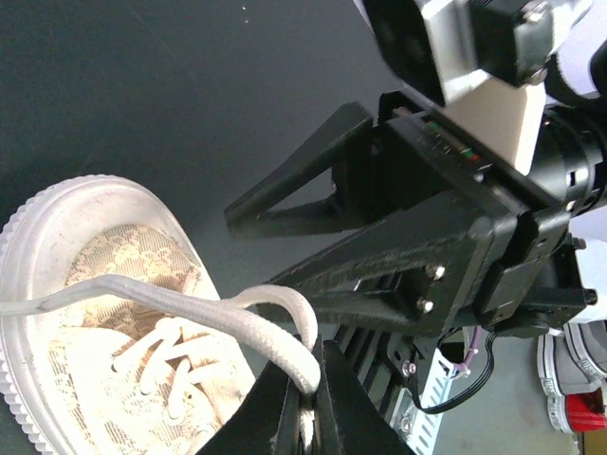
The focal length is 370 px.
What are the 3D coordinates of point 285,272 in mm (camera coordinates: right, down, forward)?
(-6, 15, 130)

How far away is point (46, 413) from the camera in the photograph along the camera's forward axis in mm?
147

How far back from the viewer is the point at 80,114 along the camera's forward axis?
0.723ft

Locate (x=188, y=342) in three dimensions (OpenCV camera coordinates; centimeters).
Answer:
(-5.4, 5.2, 17.2)

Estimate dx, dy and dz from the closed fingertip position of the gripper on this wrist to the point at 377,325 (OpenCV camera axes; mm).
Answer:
(29, 5, 52)

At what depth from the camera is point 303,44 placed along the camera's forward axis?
15.49 inches

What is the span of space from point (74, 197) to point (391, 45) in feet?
0.471

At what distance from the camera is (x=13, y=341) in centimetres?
14.4

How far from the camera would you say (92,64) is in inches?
9.18

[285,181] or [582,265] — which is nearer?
[285,181]

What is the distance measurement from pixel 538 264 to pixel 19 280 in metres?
0.196

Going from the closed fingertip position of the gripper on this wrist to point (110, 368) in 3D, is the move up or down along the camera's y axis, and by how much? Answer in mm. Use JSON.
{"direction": "down", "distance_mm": 25}

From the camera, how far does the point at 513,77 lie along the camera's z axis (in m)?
0.103

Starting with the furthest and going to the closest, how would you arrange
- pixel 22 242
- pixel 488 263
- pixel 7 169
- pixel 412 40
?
pixel 7 169
pixel 22 242
pixel 488 263
pixel 412 40

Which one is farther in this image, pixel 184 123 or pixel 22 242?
pixel 184 123

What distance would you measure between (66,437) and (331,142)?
0.160 metres

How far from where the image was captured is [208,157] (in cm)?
27.6

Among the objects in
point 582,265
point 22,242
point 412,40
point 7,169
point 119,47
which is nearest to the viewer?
point 412,40

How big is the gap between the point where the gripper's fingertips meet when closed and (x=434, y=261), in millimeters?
53

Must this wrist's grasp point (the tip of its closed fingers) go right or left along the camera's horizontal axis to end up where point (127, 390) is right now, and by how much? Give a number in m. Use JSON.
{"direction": "left", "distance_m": 0.075}

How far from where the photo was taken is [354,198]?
7.21 inches

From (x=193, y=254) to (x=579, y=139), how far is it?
18.6cm

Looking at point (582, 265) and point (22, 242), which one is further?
point (582, 265)

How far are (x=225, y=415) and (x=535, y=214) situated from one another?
14.5cm

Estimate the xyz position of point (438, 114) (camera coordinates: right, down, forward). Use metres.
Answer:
(0.056, -0.048, 0.154)

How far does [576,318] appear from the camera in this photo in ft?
0.991

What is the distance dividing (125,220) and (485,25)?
160mm
